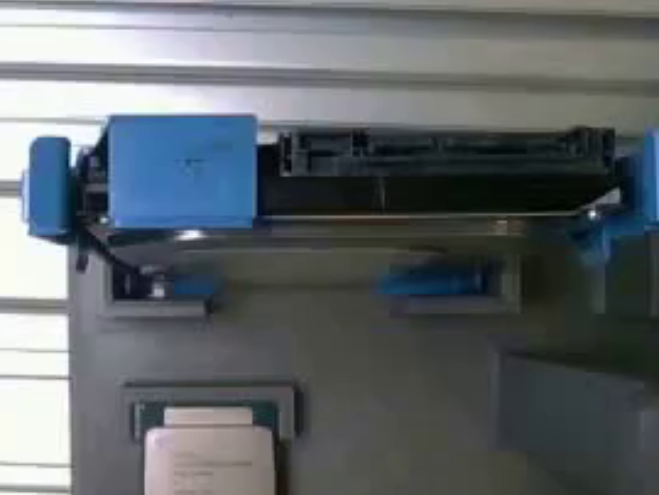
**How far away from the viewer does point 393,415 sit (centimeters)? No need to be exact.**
~33 cm

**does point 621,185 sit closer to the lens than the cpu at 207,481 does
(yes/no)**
yes

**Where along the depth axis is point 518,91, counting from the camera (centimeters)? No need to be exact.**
~34 cm

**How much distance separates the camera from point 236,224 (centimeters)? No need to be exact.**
~17 cm

